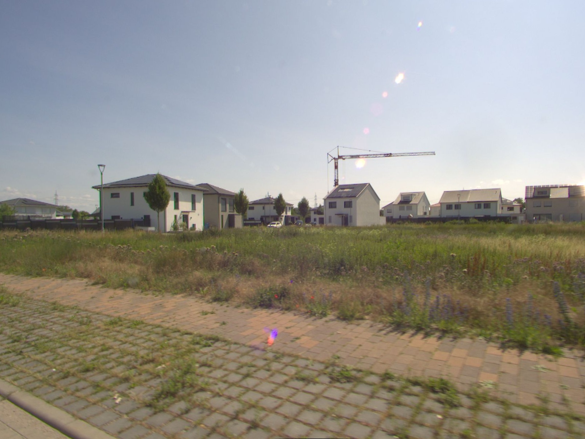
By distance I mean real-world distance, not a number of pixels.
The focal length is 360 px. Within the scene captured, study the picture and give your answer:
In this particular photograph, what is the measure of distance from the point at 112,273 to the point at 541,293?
910 cm

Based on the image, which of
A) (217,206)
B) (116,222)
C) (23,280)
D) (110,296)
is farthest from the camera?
(217,206)

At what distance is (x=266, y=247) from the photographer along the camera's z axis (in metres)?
14.7

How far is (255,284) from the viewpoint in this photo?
743 cm

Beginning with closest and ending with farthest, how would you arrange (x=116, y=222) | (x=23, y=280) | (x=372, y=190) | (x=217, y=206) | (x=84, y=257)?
1. (x=23, y=280)
2. (x=84, y=257)
3. (x=116, y=222)
4. (x=217, y=206)
5. (x=372, y=190)

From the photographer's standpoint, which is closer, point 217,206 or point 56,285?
point 56,285

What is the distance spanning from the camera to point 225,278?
765 centimetres

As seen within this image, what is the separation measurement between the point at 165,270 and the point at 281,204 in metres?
56.3

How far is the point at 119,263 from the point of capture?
32.5 ft

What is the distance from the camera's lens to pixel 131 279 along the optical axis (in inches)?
328

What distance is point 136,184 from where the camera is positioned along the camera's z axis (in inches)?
1943

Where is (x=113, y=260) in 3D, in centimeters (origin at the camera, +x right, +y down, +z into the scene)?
(-500, 111, 1039)

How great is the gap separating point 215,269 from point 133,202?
1790 inches

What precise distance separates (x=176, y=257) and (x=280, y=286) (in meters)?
3.55

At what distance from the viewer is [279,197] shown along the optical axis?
64.8 m

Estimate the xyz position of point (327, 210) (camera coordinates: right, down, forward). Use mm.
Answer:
(7548, -1893, 75858)

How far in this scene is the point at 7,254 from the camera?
13047 mm

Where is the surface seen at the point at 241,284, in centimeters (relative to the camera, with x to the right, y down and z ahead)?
(-97, 119, 691)

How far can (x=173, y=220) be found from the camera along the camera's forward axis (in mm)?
49657

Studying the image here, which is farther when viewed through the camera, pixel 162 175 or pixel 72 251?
pixel 162 175

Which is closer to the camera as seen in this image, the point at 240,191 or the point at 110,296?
the point at 110,296

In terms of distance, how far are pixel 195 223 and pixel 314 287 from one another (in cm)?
5025

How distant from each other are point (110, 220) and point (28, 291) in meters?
42.3
